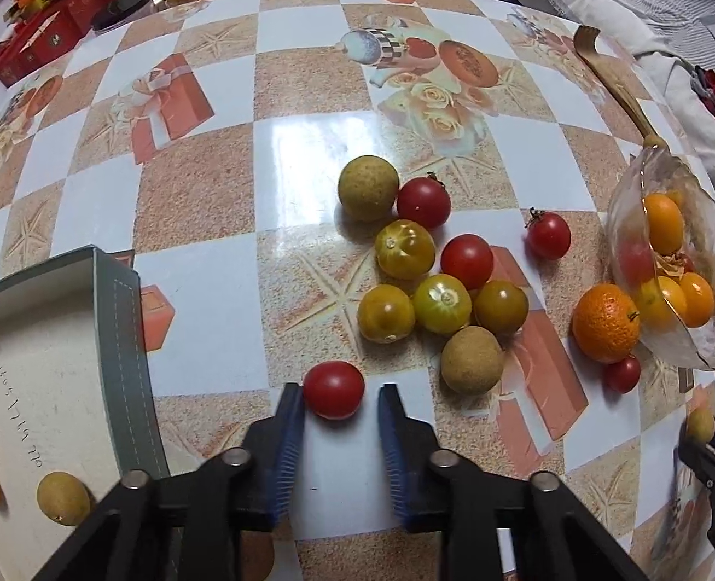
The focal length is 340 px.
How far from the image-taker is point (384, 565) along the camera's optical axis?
11.0 centimetres

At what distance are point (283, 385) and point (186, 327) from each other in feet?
0.161

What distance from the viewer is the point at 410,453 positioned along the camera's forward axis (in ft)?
0.263

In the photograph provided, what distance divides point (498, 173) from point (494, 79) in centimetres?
8.6

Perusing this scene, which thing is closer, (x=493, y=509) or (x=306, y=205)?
(x=493, y=509)

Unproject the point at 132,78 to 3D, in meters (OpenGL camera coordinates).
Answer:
(-0.159, 0.157, -0.168)

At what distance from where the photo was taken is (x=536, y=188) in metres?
0.162

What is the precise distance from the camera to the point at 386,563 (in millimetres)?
110

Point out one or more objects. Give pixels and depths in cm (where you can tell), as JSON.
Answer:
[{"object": "red cherry tomato", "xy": [335, 389], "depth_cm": 11.3}, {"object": "longan", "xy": [63, 498]}, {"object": "bench", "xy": [207, 196], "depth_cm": 14.6}, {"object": "grey tray", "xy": [119, 349], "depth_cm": 10.4}]

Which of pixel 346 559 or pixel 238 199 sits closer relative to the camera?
pixel 346 559

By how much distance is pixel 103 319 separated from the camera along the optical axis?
0.316 feet

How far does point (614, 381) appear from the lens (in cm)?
12.9

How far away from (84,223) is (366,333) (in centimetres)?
16.3

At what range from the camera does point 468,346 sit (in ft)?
0.384

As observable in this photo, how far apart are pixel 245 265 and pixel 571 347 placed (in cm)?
15.8

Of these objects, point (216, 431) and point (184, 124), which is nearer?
point (216, 431)

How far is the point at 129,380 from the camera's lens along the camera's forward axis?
105mm

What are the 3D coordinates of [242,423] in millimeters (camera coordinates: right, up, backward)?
(-46, -53, -122)
